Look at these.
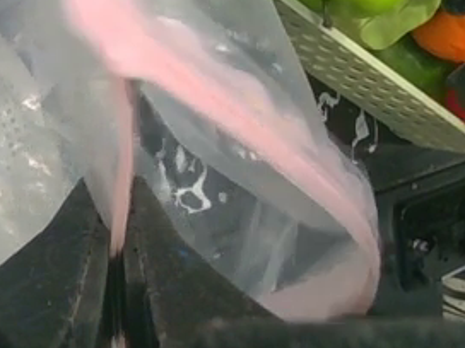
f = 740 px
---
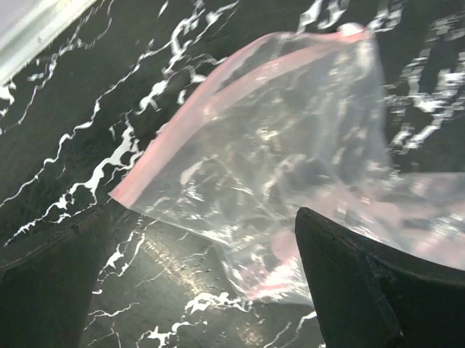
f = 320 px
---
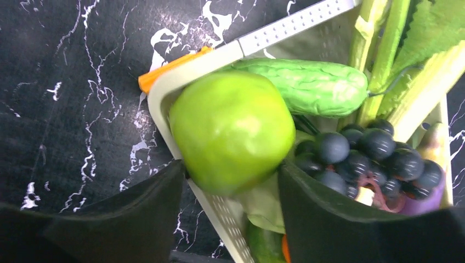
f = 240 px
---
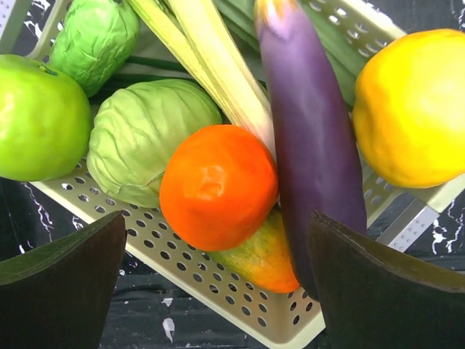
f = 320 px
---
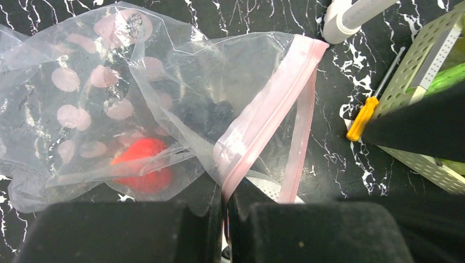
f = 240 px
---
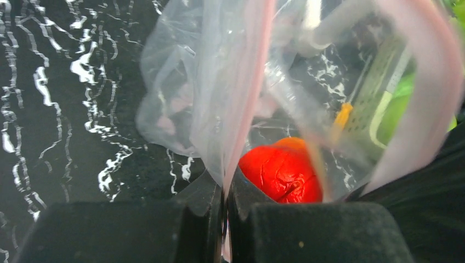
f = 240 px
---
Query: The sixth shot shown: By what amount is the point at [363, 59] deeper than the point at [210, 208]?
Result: 29.3 cm
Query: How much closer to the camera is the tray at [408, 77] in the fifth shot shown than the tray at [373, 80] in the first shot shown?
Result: 15.5 cm
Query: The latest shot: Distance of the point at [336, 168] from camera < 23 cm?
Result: no
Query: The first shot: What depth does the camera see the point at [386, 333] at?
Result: 3.5 cm
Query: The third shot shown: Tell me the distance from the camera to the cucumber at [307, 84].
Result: 15.9 cm
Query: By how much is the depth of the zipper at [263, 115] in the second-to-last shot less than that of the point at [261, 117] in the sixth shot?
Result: 23.3 cm
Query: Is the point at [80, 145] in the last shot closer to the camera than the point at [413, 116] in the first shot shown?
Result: yes
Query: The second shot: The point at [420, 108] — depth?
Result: 31.6 cm
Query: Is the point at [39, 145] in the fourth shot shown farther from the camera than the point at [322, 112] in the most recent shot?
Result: no
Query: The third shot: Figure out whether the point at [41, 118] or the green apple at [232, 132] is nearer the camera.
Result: the green apple at [232, 132]
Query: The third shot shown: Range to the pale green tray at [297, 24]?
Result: 14.4 cm
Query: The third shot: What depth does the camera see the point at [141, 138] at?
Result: 22.3 cm
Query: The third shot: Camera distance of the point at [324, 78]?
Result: 15.8 cm
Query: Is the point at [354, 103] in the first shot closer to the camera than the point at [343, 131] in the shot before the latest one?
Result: no
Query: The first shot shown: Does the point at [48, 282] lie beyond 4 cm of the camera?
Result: yes
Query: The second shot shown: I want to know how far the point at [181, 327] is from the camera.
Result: 29.4 cm
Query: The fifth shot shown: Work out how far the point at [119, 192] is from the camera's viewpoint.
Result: 31.9 cm
